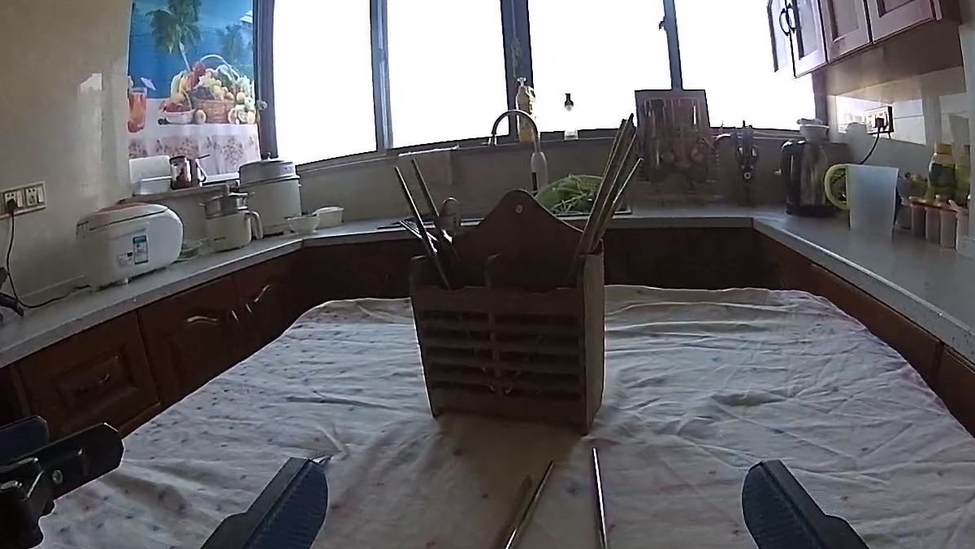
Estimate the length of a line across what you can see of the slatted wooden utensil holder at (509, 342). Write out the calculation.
True size ~ 19.0 cm
Edge pixels: (506, 195), (509, 418)
Size in pixels = sqrt((509 - 506)**2 + (418 - 195)**2) = 223 px
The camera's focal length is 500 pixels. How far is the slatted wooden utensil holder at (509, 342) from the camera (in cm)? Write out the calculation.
Depth = focal length * true size / size in pixels = 500 * 19.0 / 223 = 42.6 cm
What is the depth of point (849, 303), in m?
0.679
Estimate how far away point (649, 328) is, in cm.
60.7
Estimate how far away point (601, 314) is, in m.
0.409
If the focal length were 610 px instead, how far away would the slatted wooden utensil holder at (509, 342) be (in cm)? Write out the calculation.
Depth = focal length * true size / size in pixels = 610 * 19.0 / 223 = 52.0 cm
